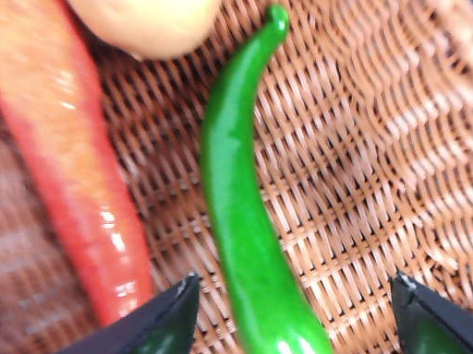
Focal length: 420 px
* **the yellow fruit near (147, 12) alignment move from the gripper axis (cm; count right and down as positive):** (-5.3, -8.3)
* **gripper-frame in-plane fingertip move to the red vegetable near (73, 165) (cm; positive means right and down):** (-8.1, -3.1)
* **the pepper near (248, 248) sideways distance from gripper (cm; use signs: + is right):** -1.8
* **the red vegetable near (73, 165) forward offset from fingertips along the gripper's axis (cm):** 3.2
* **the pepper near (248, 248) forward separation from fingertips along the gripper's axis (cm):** 2.5
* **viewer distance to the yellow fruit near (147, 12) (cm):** 15.0
